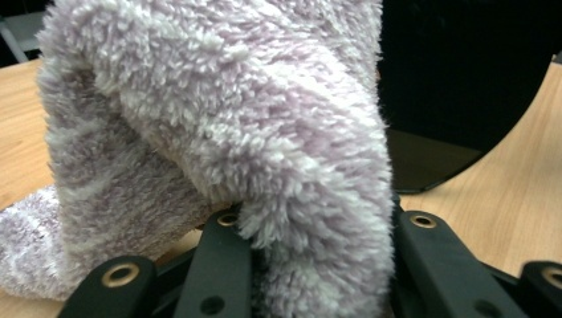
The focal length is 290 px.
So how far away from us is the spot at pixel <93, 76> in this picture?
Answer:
7.2cm.
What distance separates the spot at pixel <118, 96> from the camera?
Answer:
7.2cm.
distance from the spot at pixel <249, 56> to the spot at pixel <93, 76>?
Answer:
4.1cm.
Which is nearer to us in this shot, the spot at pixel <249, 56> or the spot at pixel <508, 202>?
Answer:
The spot at pixel <249, 56>.
